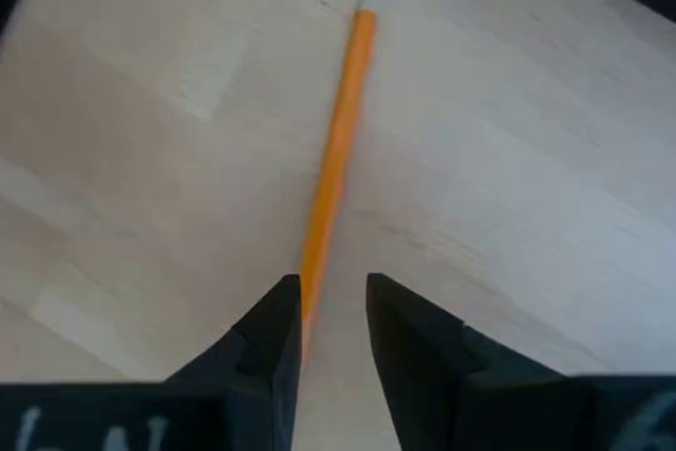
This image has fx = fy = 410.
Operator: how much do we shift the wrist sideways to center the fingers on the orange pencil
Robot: 0.4 inches to the right
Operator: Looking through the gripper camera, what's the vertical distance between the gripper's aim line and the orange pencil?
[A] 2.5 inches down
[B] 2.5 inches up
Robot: B
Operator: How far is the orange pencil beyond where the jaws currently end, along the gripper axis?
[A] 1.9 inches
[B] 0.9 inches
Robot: A
